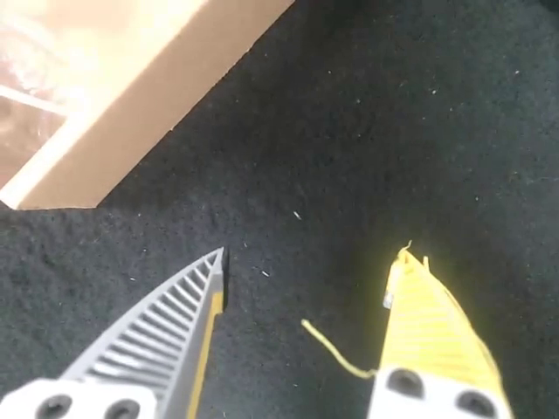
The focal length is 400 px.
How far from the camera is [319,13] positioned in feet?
0.604

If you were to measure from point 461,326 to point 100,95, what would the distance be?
12.7 cm

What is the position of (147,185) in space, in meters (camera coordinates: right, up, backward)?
(-0.058, 0.009, -0.188)

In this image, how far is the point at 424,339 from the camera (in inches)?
3.66

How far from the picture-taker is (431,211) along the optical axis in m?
0.173

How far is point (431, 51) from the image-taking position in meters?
0.177

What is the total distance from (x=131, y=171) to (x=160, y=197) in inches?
0.75

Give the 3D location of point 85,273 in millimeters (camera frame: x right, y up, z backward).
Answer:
(-87, -32, -189)

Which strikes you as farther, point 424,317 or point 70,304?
point 70,304

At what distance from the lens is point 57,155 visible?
0.438 ft

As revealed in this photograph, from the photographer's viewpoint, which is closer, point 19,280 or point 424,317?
point 424,317

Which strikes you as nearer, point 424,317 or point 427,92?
point 424,317

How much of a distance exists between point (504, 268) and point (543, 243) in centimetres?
1.9

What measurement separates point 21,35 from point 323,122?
158mm

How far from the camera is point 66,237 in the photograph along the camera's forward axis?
0.191m

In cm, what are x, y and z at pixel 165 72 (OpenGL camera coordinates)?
(-3.8, 4.8, -14.6)

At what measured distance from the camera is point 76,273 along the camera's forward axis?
7.45 inches

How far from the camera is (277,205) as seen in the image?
0.592 feet

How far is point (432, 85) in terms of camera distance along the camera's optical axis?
6.92 inches

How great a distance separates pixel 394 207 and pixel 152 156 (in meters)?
0.114

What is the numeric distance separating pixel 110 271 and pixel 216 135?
0.081 metres
